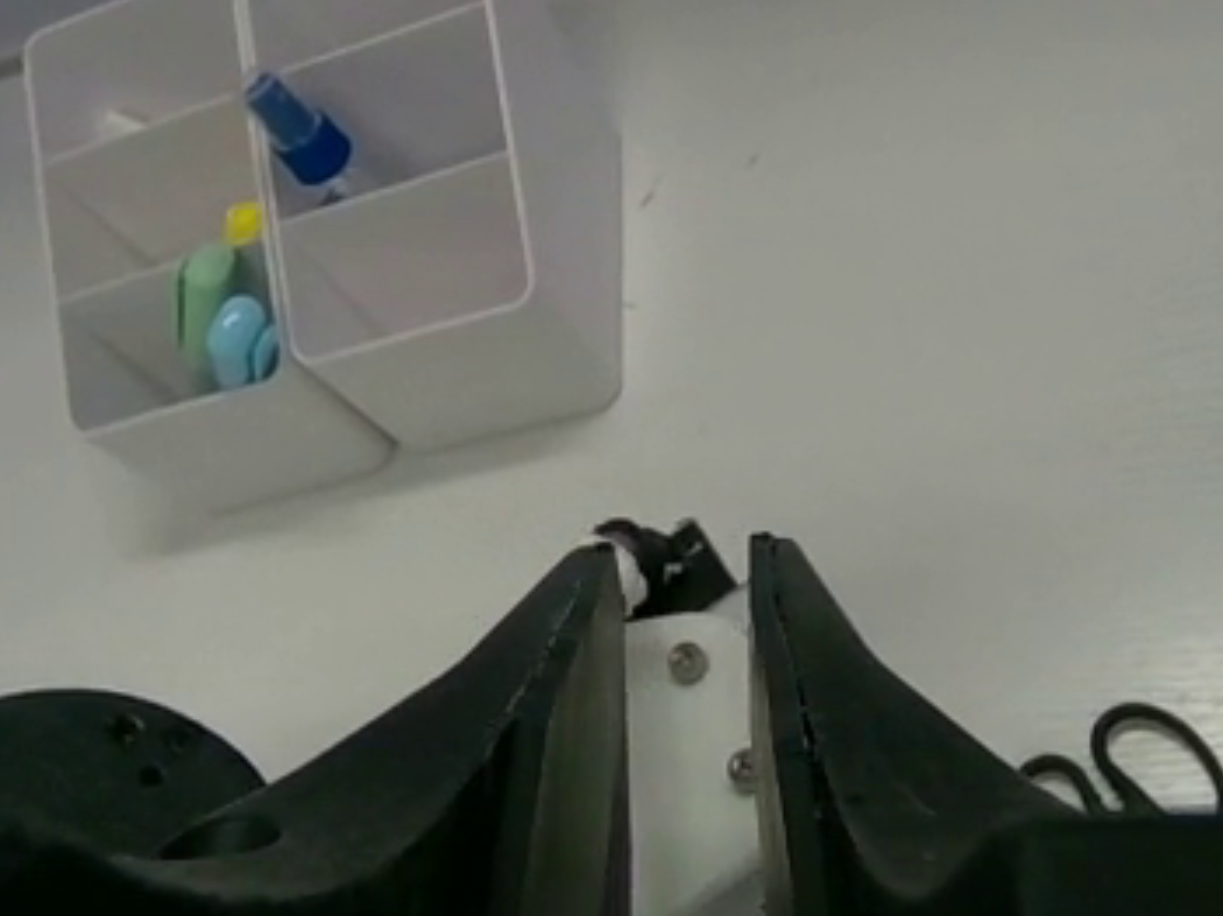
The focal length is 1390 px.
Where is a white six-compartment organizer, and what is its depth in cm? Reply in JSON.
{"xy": [518, 190], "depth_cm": 45.2}
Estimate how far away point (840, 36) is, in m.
0.562
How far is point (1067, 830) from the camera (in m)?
0.033
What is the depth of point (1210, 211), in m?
0.459
